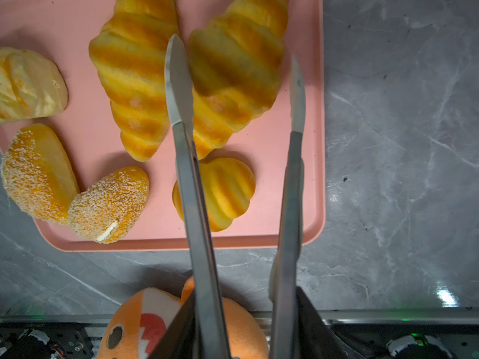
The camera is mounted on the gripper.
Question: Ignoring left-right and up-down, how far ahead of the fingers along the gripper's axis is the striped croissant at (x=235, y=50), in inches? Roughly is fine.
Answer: 4 inches

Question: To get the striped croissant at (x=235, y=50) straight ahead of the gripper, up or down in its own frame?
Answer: Up

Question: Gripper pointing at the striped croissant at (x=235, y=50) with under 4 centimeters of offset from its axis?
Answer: No

